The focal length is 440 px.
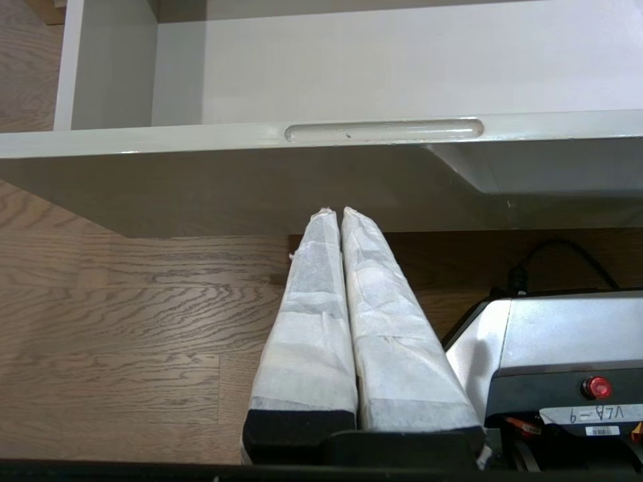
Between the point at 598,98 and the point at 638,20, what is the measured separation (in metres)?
0.120

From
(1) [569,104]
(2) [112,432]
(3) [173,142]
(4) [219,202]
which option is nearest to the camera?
(3) [173,142]

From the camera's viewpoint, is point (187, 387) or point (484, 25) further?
point (187, 387)

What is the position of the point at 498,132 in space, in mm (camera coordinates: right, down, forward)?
(110, -68, 277)

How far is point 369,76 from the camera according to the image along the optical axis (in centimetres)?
52.5

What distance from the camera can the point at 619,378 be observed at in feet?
1.912

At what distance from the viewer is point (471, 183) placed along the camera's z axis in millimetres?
340

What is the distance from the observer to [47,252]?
901 mm

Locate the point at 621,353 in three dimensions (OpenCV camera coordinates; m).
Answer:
(0.396, 0.149, 0.587)

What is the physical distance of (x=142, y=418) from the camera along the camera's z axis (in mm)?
824

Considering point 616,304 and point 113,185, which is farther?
point 616,304

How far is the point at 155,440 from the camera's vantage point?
2.674 ft

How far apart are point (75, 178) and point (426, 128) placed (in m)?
0.254

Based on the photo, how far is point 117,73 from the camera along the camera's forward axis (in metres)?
0.436

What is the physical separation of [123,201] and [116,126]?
10.9cm

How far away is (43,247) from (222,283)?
0.403m

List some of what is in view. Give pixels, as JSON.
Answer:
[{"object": "black cable", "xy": [602, 272]}]

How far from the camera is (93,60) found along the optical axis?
1.271 feet
